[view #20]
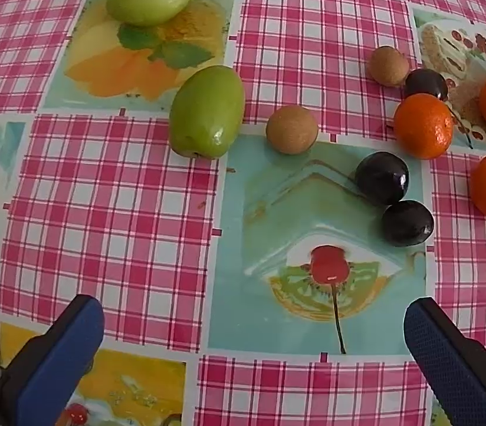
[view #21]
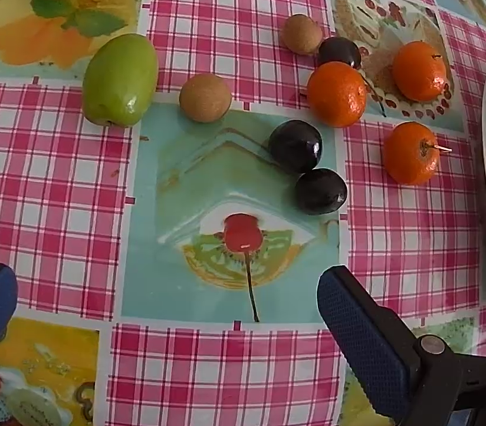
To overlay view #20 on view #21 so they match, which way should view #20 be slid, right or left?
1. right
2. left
2.
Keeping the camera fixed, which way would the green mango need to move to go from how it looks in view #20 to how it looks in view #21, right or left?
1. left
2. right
1.
